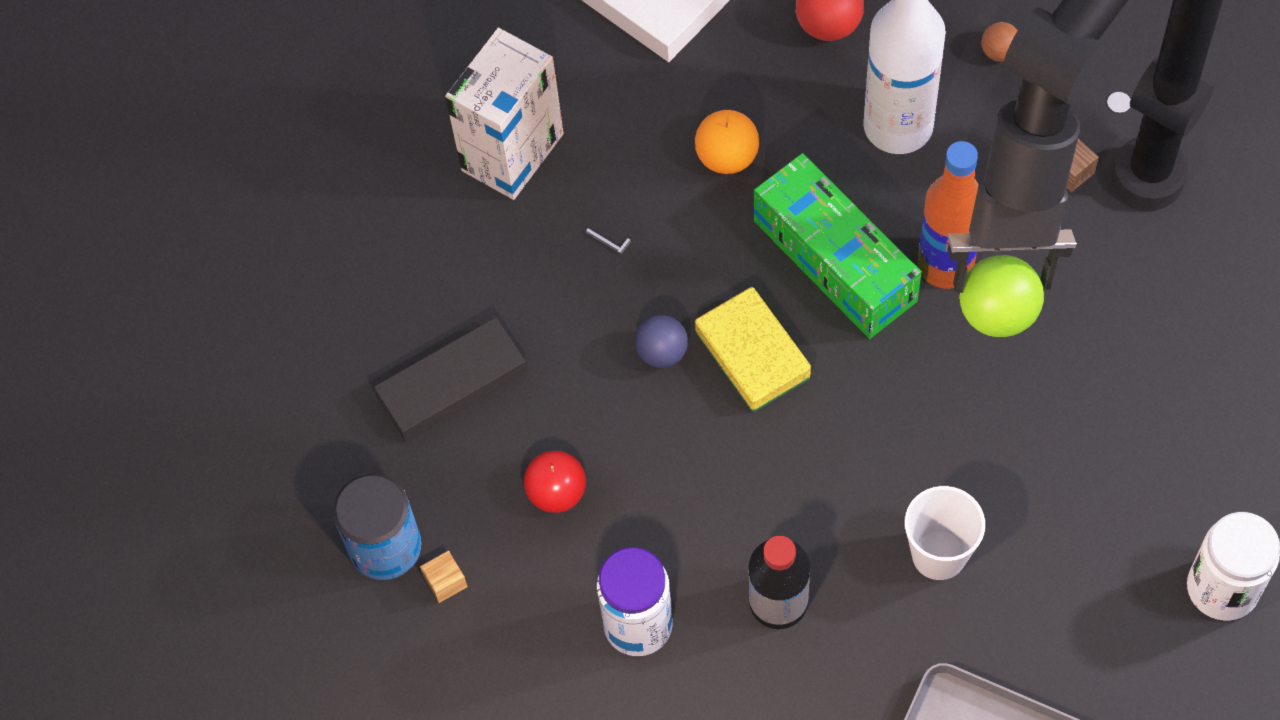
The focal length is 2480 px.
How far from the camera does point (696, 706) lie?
2435mm

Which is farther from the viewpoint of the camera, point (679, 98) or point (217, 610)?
point (679, 98)

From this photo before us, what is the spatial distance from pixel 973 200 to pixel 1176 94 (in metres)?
0.224

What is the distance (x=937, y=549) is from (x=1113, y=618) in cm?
18.5

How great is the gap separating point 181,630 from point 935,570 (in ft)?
2.475

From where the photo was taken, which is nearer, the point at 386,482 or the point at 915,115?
the point at 386,482

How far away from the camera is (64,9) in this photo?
110.68 inches

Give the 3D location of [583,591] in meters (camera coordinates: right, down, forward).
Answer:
(-0.057, 0.232, 2.490)

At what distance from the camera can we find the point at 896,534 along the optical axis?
250.2 cm

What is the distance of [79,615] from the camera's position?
2.503 m

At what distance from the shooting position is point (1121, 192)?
2.637 metres

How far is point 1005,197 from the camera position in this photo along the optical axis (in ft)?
7.063

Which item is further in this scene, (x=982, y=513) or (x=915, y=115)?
(x=915, y=115)

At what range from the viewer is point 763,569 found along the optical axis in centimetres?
236.6

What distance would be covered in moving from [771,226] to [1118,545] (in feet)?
1.610

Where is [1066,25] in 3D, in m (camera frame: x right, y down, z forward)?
(0.353, -0.276, 2.054)

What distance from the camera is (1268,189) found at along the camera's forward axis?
2.649 metres
